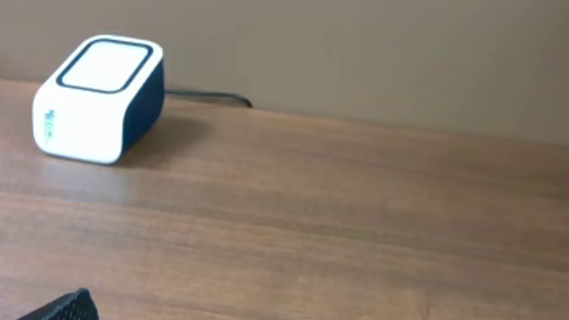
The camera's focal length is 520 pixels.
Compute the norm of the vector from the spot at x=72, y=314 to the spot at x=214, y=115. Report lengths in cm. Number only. 53.5
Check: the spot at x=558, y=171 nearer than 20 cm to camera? No.
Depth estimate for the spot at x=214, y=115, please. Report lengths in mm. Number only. 621
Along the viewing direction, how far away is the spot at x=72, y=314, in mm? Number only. 94
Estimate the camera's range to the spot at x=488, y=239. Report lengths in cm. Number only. 43.1
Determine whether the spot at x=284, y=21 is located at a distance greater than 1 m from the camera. No.
